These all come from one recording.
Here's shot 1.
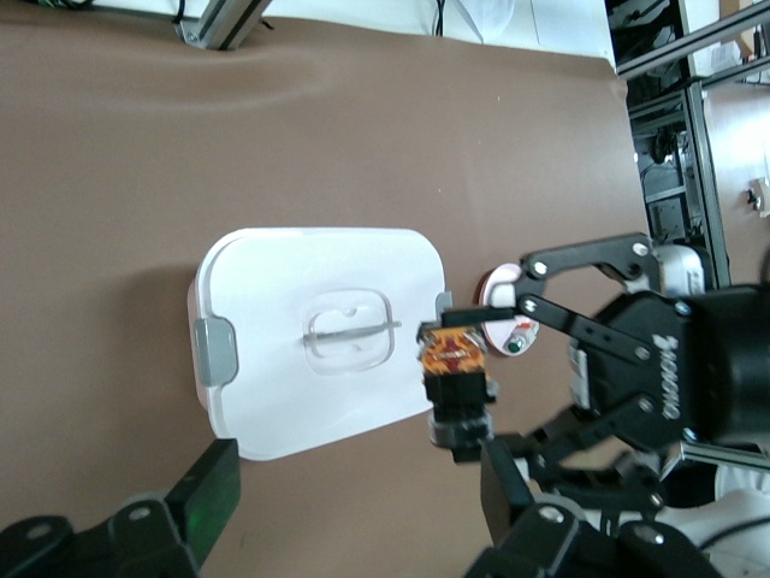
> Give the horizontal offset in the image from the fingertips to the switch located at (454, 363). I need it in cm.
4.3 to the right
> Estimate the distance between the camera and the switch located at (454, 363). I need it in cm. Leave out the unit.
23.3
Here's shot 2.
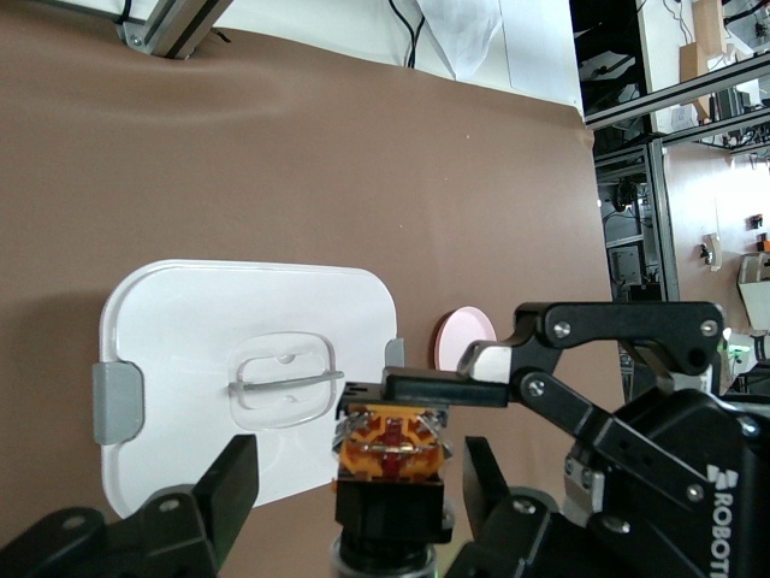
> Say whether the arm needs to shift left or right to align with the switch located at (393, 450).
right
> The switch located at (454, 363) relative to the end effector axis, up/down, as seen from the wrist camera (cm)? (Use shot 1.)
2.2 up
